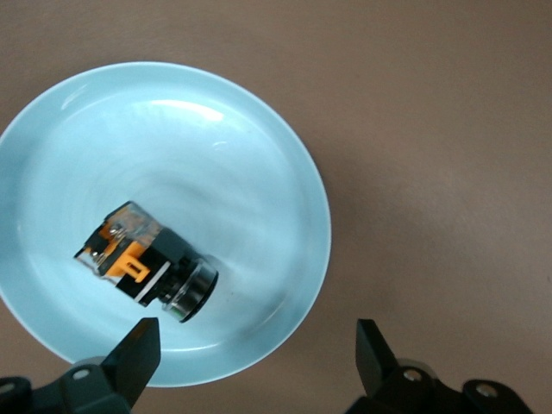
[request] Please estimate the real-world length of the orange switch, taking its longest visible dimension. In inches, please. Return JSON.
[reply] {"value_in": 2.6}
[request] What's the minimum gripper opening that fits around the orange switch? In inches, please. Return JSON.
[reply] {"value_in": 1.6}
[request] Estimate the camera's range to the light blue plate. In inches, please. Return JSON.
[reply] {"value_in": 7.3}
